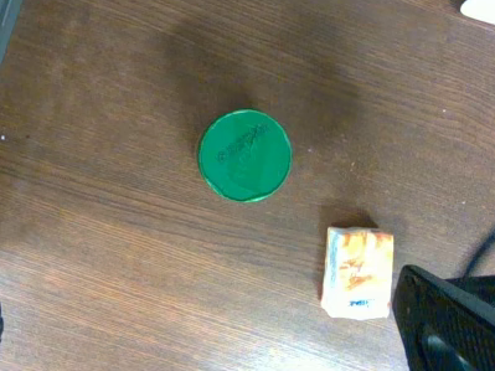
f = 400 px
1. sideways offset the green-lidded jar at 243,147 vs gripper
right by 0.031 meters
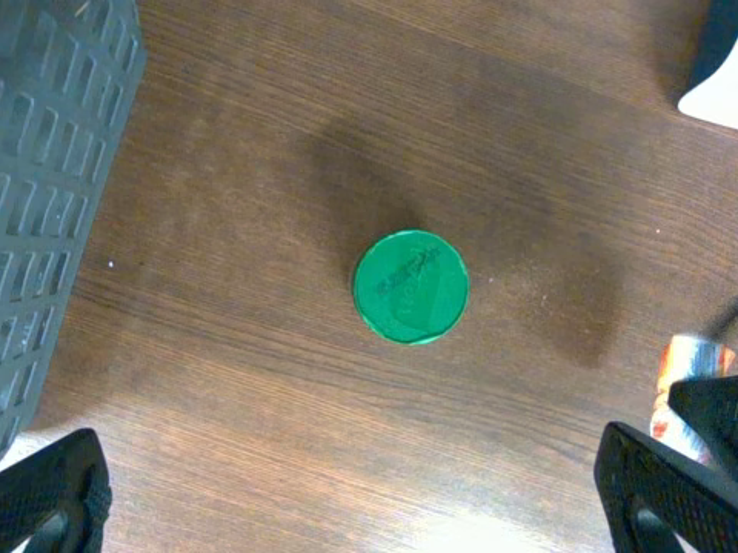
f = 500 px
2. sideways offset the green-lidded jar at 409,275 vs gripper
right by 0.031 meters
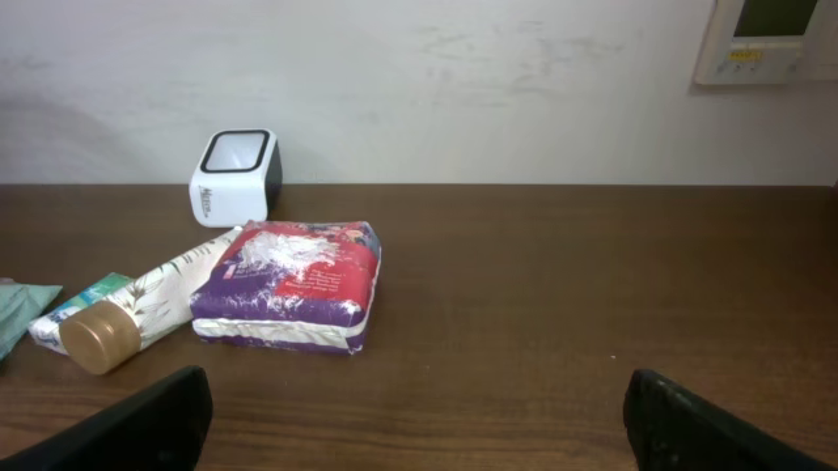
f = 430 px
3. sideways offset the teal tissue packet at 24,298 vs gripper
left by 0.350 meters
